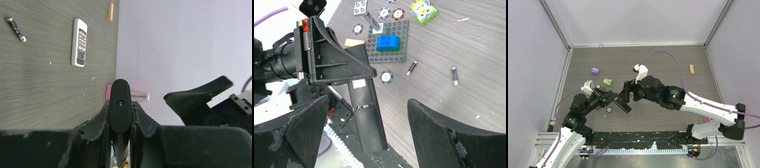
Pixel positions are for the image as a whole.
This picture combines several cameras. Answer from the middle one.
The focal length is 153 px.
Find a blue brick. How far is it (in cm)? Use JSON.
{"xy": [388, 42], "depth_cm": 40.6}
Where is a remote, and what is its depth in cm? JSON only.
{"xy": [368, 118], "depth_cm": 21.4}
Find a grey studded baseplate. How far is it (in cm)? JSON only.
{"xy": [394, 55], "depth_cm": 43.8}
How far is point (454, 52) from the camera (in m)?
0.376
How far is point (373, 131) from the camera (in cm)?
21.2
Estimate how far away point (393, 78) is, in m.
0.438
